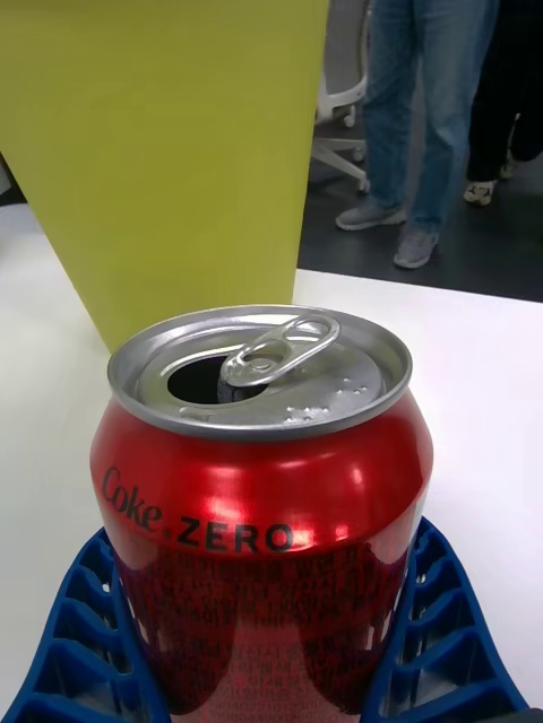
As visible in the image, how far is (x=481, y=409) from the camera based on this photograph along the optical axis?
294 millimetres

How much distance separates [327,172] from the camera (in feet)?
7.055

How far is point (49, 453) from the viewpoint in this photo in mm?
282

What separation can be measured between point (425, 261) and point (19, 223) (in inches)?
52.75

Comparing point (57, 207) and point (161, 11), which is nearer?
point (161, 11)

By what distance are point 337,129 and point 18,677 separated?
8.754ft

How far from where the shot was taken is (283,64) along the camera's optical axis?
0.192m

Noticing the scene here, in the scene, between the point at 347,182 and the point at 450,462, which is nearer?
the point at 450,462

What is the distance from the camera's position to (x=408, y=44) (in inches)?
50.61

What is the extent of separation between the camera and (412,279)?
1.483 metres

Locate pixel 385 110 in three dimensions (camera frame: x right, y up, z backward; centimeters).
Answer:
(39.4, 84.8, -146.3)

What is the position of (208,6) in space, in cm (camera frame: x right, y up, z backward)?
(-2.1, 13.1, -16.0)

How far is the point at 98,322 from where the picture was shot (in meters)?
0.315

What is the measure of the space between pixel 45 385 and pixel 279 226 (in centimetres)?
20.4

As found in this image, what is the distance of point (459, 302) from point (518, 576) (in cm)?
22.2

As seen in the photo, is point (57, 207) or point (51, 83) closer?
point (51, 83)

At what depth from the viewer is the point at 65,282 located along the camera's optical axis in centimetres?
41.3
